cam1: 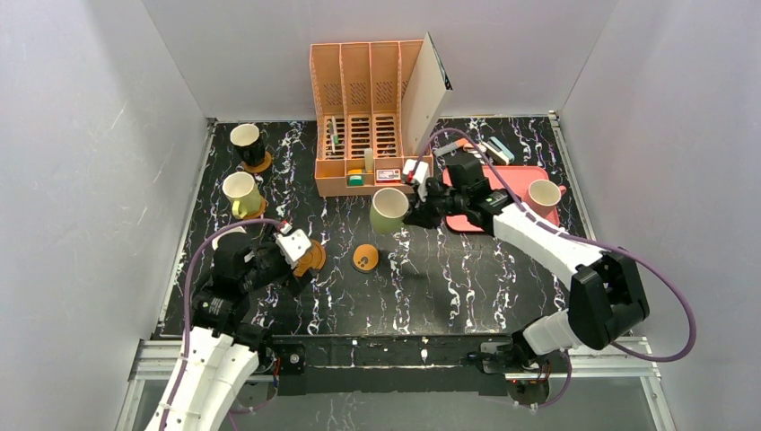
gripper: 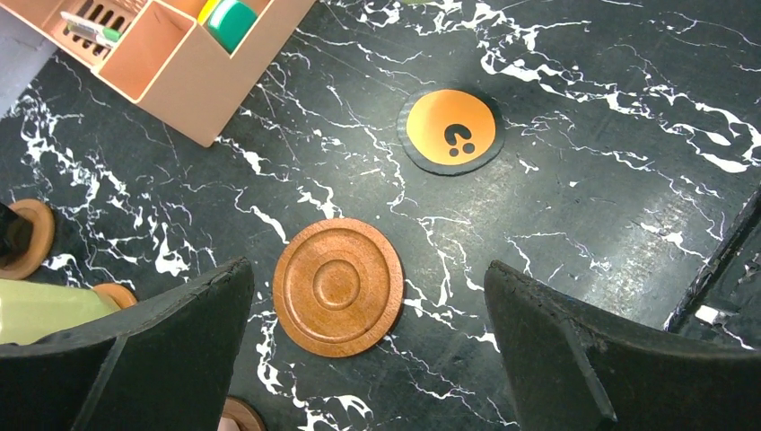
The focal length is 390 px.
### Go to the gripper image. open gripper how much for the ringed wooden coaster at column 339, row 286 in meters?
The estimated width of the ringed wooden coaster at column 339, row 286 is 0.108 m.

